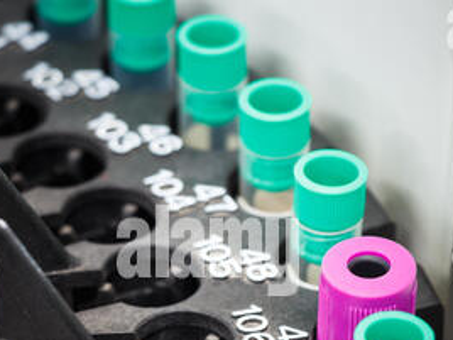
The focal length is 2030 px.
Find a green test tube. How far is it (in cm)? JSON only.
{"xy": [325, 208], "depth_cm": 35.6}
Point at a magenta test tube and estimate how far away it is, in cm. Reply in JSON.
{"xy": [360, 291], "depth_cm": 34.1}
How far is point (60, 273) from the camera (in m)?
0.372
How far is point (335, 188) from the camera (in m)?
0.354
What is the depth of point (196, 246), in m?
0.380
